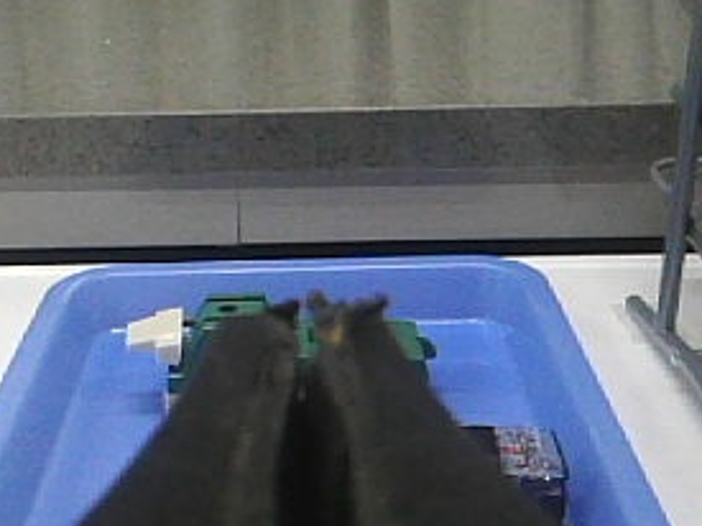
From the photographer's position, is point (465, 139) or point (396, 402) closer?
point (396, 402)

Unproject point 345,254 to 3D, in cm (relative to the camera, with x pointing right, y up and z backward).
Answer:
(-0.3, 0.6, -80.3)

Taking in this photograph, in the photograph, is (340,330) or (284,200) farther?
(284,200)

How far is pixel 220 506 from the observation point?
0.273ft

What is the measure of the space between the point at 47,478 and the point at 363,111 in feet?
1.02

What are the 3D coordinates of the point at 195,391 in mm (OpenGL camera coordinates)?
(-13, -10, -103)

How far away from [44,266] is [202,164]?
0.12 m

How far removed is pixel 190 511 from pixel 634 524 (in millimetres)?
399

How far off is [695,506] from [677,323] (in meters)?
0.16

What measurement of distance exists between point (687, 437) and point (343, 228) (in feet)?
0.92

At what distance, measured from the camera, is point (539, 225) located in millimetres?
795

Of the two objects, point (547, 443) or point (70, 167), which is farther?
point (70, 167)

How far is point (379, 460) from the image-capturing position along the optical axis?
0.292 feet

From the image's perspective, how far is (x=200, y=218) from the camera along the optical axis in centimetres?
79.0

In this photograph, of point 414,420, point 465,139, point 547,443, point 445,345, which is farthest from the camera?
point 465,139

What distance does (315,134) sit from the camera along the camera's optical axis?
764 mm

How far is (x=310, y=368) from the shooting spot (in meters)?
0.12

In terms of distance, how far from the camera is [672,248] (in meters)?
0.62

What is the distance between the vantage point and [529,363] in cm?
62.4

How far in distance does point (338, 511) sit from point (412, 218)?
2.300ft

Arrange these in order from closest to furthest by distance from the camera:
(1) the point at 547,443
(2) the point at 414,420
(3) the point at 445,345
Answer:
1. (2) the point at 414,420
2. (1) the point at 547,443
3. (3) the point at 445,345

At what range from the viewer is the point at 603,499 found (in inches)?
19.25

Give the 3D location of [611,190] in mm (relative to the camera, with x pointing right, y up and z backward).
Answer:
(161, 45, -782)
